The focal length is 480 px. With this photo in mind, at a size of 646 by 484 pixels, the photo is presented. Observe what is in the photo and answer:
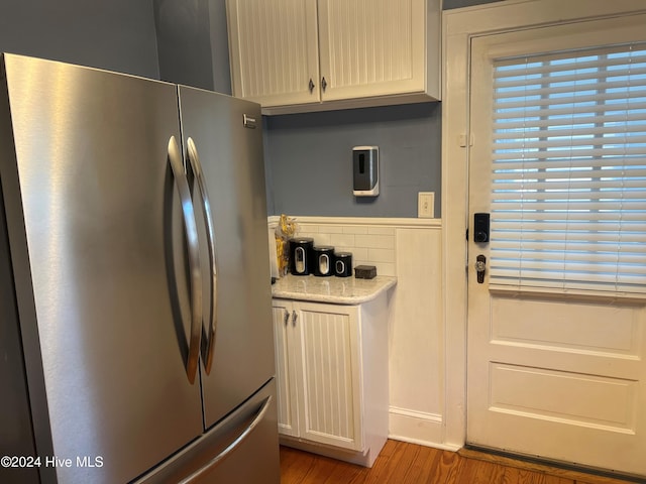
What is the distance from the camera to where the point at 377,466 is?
231 centimetres

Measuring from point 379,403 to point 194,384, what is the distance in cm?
119

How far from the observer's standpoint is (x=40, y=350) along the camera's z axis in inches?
41.5

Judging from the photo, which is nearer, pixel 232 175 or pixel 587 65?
pixel 232 175

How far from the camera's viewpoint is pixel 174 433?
1.40m

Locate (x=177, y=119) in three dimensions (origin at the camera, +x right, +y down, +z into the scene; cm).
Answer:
(-41, -35, 136)

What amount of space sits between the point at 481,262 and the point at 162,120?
1558 millimetres

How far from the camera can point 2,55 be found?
3.14 feet

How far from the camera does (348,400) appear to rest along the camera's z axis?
2170mm

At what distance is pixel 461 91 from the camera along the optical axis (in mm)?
2143

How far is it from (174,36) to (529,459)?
103 inches

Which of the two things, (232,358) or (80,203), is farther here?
(232,358)

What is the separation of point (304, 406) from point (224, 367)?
817mm

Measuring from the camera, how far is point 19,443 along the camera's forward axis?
1156mm

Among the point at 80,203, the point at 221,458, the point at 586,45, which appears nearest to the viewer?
the point at 80,203

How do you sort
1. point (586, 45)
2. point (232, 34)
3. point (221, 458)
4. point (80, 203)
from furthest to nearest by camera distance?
point (232, 34) → point (586, 45) → point (221, 458) → point (80, 203)

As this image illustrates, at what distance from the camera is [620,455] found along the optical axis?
213 cm

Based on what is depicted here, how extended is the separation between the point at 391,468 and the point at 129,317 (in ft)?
5.26

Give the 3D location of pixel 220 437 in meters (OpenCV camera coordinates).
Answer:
(-0.34, 0.64, 1.58)

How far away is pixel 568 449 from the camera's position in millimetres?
2213

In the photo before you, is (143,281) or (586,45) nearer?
(143,281)

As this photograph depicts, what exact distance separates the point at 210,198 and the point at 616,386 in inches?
74.8

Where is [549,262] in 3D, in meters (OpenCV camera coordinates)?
(0.99, 0.09, 2.09)
